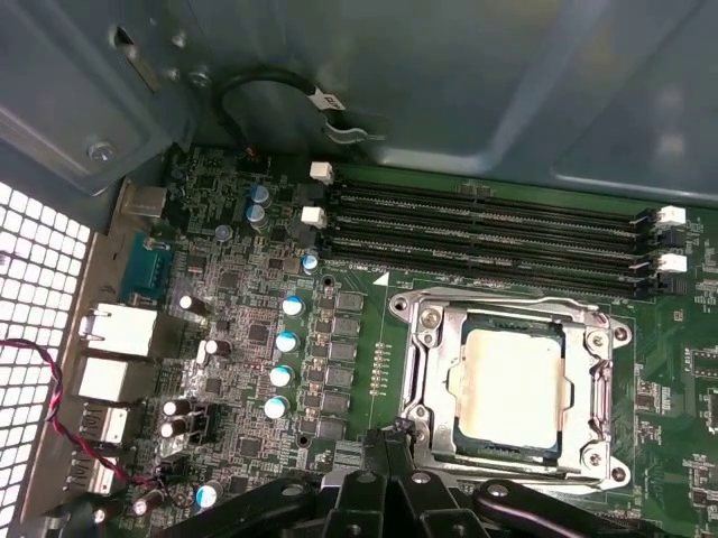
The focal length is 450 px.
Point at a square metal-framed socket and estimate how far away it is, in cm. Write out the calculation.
Location: (509, 387)
Opposite edges: (404, 381), (611, 399)
Apparent size = √((611 - 404)² + (399 - 381)²) = 208 px
True size ≈ 8.4 cm
Distance from the camera = focal length · true size / apparent size = 450 · 8.4 / 208 = 18.2 cm
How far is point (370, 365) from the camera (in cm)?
18.8
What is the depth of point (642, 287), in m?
0.185
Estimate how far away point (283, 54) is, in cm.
14.6
